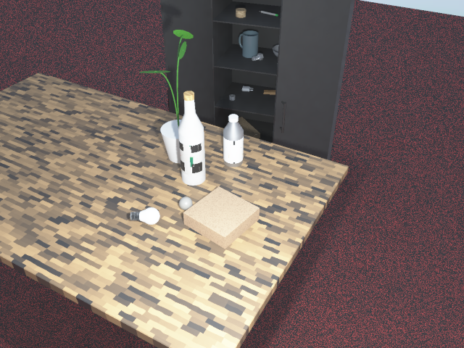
The range from the camera to the bottle at pixel x=191, y=143 is 1.4 m.
Seen from the camera, the surface at x=89, y=274 lies at a depth of 1.2 m.
From the viewpoint of this photo, the ball at pixel x=185, y=203 is 1.4 m away.
The bulb at pixel x=146, y=216 has a depth from the camera of 1.3 m.
The 3D distance between the bottle at pixel x=191, y=143 and the ball at pixel x=185, y=203 comes to 0.2 m.
